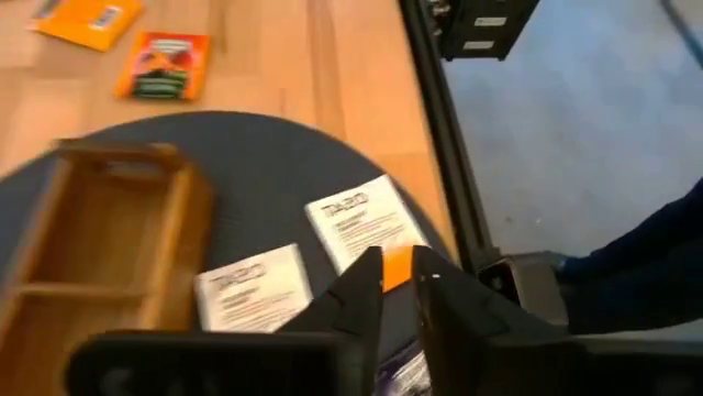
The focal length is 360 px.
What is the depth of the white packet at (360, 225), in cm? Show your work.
Actual span ≈ 7.1 cm
Opposite edges: (321, 241), (408, 208)
Span in pixels = √((408 - 321)² + (241 - 208)²) = 93 px
Distance = focal length · actual span / span in pixels = 360 · 7.1 / 93 = 27.5 cm
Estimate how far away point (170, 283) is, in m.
0.196
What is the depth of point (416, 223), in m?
0.271
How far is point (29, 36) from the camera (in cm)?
31.2
